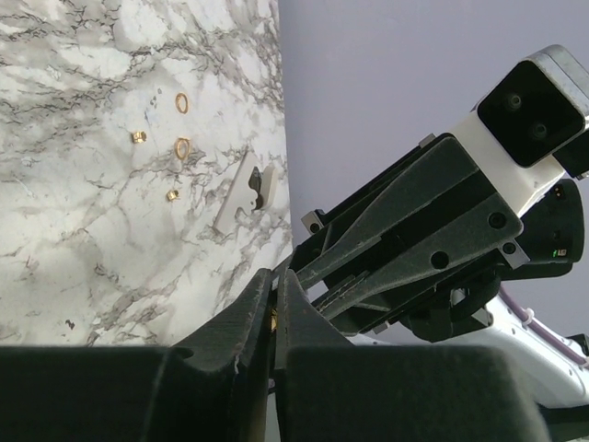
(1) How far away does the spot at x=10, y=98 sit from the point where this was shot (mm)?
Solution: 253
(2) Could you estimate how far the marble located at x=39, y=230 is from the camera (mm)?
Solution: 272
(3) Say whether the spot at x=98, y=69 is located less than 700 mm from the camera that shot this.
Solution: Yes.
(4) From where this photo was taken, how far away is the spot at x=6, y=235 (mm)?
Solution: 251
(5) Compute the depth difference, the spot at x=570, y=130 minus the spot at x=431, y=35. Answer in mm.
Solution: -493
